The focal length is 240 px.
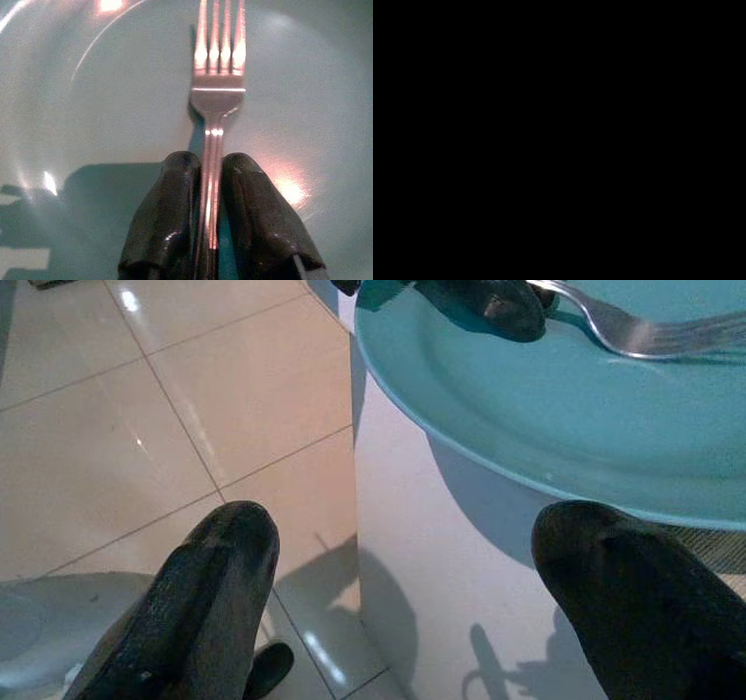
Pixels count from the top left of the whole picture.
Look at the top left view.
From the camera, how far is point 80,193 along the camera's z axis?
107mm

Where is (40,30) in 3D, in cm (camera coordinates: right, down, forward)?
(-7.3, -5.4, 11.7)

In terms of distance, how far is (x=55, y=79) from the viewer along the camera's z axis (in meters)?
0.119

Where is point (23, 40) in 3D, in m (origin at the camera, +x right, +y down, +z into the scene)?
(-0.080, -0.047, 0.114)

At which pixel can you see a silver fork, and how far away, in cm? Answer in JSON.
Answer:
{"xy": [217, 87], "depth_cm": 10.7}

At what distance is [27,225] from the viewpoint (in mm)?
97

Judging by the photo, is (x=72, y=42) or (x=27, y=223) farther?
(x=72, y=42)

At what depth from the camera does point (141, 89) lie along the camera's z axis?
118 mm

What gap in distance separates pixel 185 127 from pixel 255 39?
56mm

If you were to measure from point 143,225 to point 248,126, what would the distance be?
66 mm

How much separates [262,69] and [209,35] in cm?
3.0

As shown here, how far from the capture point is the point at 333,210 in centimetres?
9.6

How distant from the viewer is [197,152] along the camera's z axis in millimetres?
107

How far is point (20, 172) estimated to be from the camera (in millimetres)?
104

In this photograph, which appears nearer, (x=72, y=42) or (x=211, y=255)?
(x=211, y=255)

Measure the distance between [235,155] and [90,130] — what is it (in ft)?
0.227

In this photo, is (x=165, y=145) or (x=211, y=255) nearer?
(x=211, y=255)

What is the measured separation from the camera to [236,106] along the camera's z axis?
0.341 ft
